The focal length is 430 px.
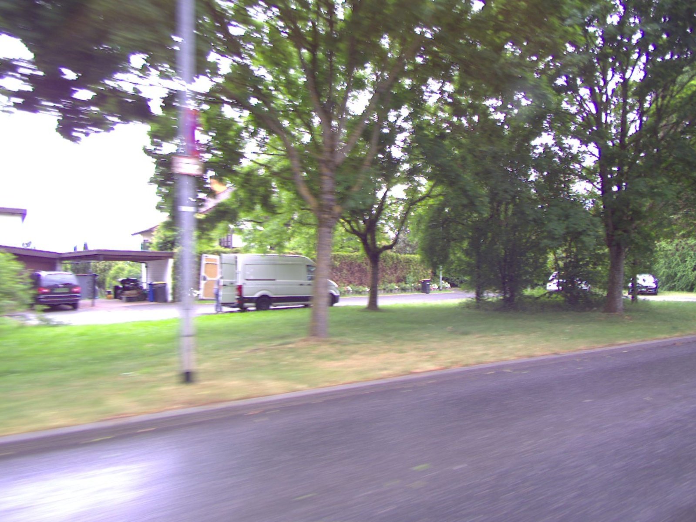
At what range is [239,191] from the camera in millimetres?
9542

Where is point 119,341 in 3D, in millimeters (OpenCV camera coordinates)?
(-4584, 1539, 8399)

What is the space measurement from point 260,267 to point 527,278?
10869 mm

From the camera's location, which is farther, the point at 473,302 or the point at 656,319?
the point at 473,302

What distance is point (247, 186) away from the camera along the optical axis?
30.5 feet

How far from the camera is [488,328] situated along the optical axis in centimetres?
999

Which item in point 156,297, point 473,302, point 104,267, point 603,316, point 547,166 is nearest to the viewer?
point 603,316

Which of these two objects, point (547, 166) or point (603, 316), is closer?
point (603, 316)

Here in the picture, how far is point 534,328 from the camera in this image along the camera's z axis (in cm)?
999

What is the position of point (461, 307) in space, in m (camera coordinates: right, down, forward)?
(4.33, 1.71, 16.66)

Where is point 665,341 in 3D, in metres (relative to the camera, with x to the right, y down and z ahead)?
(6.40, 1.56, 8.92)

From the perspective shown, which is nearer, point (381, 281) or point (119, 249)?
point (119, 249)

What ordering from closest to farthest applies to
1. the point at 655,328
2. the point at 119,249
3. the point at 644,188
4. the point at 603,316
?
the point at 655,328
the point at 644,188
the point at 603,316
the point at 119,249

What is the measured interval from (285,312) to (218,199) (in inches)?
164

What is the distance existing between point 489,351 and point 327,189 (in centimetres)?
400

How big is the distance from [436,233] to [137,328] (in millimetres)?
12026

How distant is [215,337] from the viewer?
853 cm

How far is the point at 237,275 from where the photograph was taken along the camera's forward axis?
58.6 ft

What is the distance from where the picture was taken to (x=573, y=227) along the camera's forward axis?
1131 cm

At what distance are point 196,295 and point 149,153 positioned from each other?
14991mm

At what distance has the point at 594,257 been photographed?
53.9ft

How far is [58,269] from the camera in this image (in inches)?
748

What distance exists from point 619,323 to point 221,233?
11382 mm
